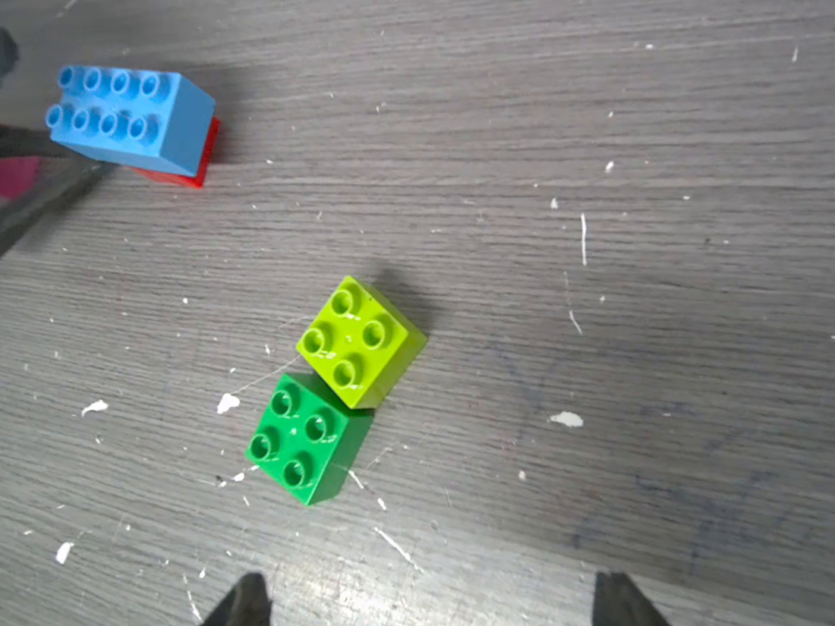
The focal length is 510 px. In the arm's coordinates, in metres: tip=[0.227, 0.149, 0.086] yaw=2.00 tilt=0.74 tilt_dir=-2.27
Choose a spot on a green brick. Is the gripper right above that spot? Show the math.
Green brick: pixel (311, 430)
Spot straight below the gripper: (539, 520)
Gap right in the image ≈ -0.073 m
Gap up in the image ≈ 0.026 m
Image right, in the arm's axes = (cos(yaw), sin(yaw)) = (cos(2.00), sin(2.00)) = (-0.416, 0.909)
Image up, in the arm's axes = (-sin(yaw), cos(yaw)) = (-0.909, -0.416)
Move = gap right * image right + gap up * image up = -0.073 * (-0.416, 0.909) + 0.026 * (-0.909, -0.416) = (0.007, -0.077) m
New position = tip + move = (0.227, 0.149) + (0.007, -0.077) = (0.234, 0.072) m
Length of the move = sqrt(0.007^2 + (-0.077)^2) = 0.077 m
Lined up (within 0.02 m)? 0.077 >= 0.02, so no
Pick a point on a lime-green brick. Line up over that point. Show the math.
Lime-green brick: pixel (361, 342)
Spot straight below the gripper: (539, 520)
Gap right in the image ≈ -0.052 m
Gap up in the image ≈ 0.052 m
Image right, in the arm's axes = (cos(yaw), sin(yaw)) = (cos(2.00), sin(2.00)) = (-0.416, 0.909)
Image up, in the arm's axes = (-sin(yaw), cos(yaw)) = (-0.909, -0.416)
Move = gap right * image right + gap up * image up = -0.052 * (-0.416, 0.909) + 0.052 * (-0.909, -0.416) = (-0.026, -0.069) m
New position = tip + move = (0.227, 0.149) + (-0.026, -0.069) = (0.201, 0.080) m
Length of the move = sqrt((-0.026)^2 + (-0.069)^2) = 0.074 m
Lined up before moving (within 0.02 m)? 0.074 >= 0.02, so no
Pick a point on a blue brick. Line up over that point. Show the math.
Blue brick: pixel (133, 117)
Spot straight below the gripper: (539, 520)
Gap right in the image ≈ -0.142 m
Gap up in the image ≈ 0.133 m
Image right, in the arm's axes = (cos(yaw), sin(yaw)) = (cos(2.00), sin(2.00)) = (-0.416, 0.909)
Image up, in the arm's axes = (-sin(yaw), cos(yaw)) = (-0.909, -0.416)
Move = gap right * image right + gap up * image up = -0.142 * (-0.416, 0.909) + 0.133 * (-0.909, -0.416) = (-0.062, -0.184) m
New position = tip + move = (0.227, 0.149) + (-0.062, -0.184) = (0.165, -0.035) m
Length of the move = sqrt((-0.062)^2 + (-0.184)^2) = 0.194 m
Lined up before moving (within 0.02 m)? 0.194 >= 0.02, so no
